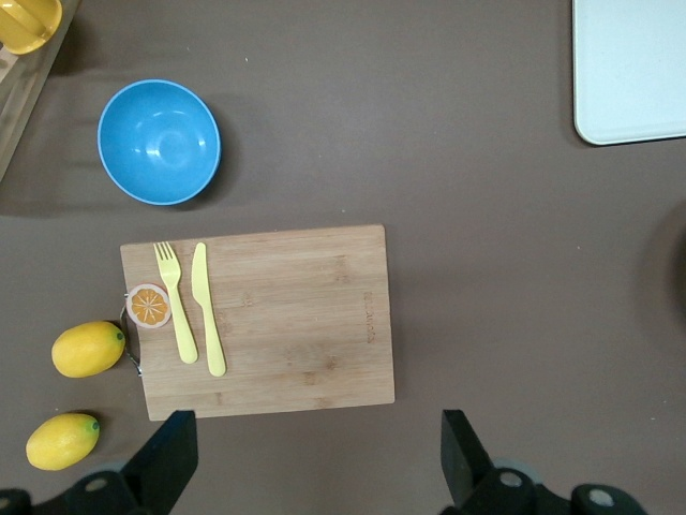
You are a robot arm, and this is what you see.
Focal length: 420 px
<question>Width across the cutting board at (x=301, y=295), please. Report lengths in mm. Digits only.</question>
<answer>324</answer>
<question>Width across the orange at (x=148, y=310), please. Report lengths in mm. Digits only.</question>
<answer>53</answer>
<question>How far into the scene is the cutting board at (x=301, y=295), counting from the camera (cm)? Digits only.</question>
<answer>52.6</answer>
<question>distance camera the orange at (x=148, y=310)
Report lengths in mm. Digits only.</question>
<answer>524</answer>
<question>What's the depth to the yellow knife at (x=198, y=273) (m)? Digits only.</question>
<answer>0.519</answer>
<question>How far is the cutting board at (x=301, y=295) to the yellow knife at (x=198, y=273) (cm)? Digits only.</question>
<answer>13.2</answer>
